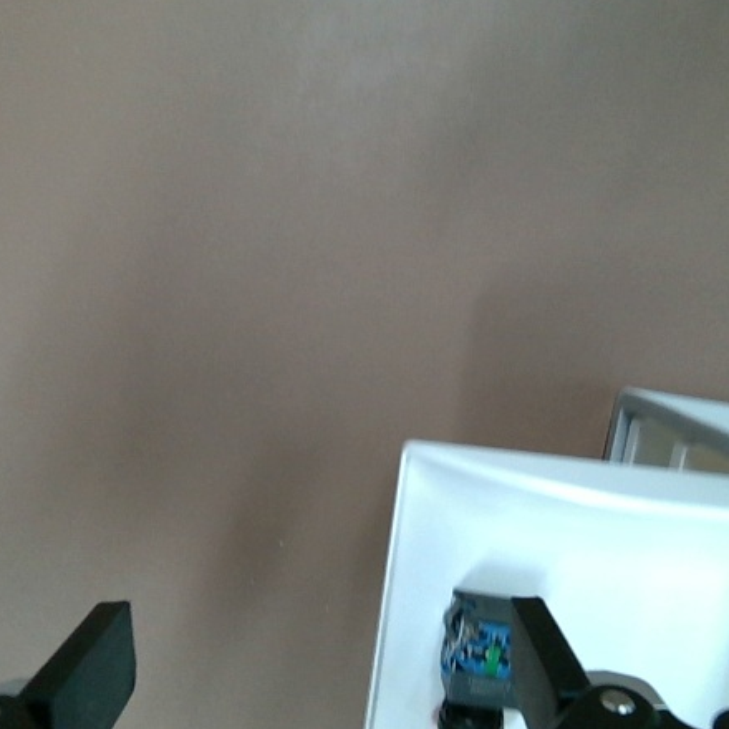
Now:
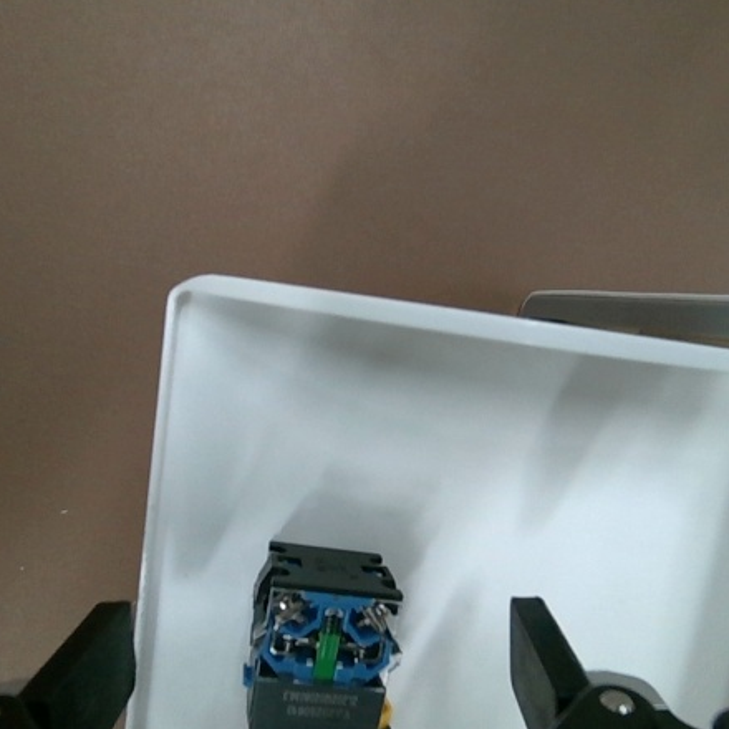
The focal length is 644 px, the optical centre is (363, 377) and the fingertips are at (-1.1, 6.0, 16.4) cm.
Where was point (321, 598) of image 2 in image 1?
[489, 626]
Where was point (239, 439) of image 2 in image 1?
[440, 533]
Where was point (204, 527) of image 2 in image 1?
[417, 581]
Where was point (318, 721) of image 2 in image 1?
[488, 697]
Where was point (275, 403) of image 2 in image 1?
[461, 512]
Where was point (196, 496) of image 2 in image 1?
[414, 564]
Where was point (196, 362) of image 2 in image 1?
[416, 490]
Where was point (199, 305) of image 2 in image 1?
[419, 460]
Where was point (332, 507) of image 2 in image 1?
[491, 569]
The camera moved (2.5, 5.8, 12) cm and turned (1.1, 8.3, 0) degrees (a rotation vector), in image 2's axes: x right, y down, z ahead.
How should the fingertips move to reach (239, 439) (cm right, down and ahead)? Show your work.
Same point in image 1: (440, 533)
Lens distortion: small
Corrected for the turn = (440, 533) rotated by (-1.1, -8.3, 0) degrees = (346, 545)
Disparity in x = 346 − 239 = 107 px
Pixels from centre = 346 − 363 = -17 px
Depth = (focal length × move right − pixels from centre × move ahead) / disparity = (644 × 2.5 − (-17) × 12) / 107 = (1610 − (-204)) / 107 = 1814 / 107 = 17.0 cm
Right of the camera = (x − centre x) × depth / focal length = (239 − 363) × 17.0 / 644 = -3.3 cm
Down from the camera = (y − centre y) × depth / focal length = (439 − 377) × 17.0 / 644 = 1.6 cm
From the fingertips = (right, down, depth) − fingertips = (-3.3, 1.6, 17.0) − (-1.1, 6.0, 16.4) = (-2.2, -4.4, 0.6) cm
Would closing now pinch that exact spot? no
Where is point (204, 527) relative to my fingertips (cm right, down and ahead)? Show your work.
Same point in image 1: (417, 581)
Lens distortion: small
Corrected for the turn = (417, 581) rotated by (-1.1, -8.3, 0) degrees = (324, 594)
Disparity in x = 324 − 204 = 120 px
Pixels from centre = 324 − 363 = -39 px
Depth = (focal length × move right − pixels from centre × move ahead) / disparity = (644 × 2.5 − (-39) × 12) / 120 = (1610 − (-468)) / 120 = 2078 / 120 = 17.3 cm
Right of the camera = (x − centre x) × depth / focal length = (204 − 363) × 17.3 / 644 = -4.3 cm
Down from the camera = (y − centre y) × depth / focal length = (527 − 377) × 17.3 / 644 = 4.0 cm
From the fingertips = (right, down, depth) − fingertips = (-4.3, 4.0, 17.3) − (-1.1, 6.0, 16.4) = (-3.2, -2.0, 0.9) cm
Would closing now pinch that exact spot? no
